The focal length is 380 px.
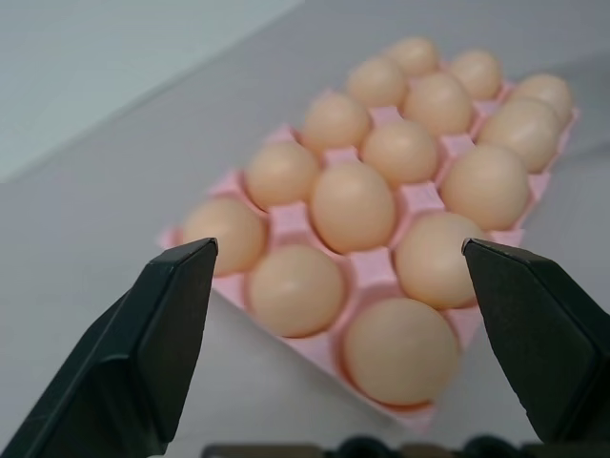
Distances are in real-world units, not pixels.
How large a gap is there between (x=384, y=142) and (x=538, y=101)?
0.103 m

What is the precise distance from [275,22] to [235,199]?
0.926ft

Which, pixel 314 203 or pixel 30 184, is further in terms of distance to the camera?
pixel 30 184

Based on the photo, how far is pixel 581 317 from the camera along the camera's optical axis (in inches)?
2.52

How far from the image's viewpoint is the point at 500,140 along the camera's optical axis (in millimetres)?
195

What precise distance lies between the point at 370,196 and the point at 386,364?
0.072 m

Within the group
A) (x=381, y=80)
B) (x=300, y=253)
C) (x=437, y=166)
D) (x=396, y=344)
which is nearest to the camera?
(x=396, y=344)

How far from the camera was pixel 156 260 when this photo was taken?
0.078 meters

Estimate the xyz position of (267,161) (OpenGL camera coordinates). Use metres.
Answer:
(-0.019, 0.034, -0.186)

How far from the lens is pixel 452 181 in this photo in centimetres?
18.2

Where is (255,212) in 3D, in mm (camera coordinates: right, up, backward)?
(-24, 9, -183)

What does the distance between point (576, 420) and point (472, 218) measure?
0.120 metres

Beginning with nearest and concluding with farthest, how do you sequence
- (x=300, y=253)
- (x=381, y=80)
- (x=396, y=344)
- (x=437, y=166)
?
1. (x=396, y=344)
2. (x=300, y=253)
3. (x=437, y=166)
4. (x=381, y=80)

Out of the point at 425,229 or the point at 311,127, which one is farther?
the point at 311,127

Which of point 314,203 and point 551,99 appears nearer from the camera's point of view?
point 314,203

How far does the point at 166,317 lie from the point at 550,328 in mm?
70

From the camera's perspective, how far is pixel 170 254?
0.277 feet

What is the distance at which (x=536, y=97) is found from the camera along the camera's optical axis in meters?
0.225

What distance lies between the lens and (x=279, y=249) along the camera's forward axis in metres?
0.168

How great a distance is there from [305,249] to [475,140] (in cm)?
12.3

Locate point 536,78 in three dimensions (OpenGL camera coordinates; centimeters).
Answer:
(14.6, 9.6, -23.5)

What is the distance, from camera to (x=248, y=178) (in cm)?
19.2

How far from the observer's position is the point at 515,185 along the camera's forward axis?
170 mm
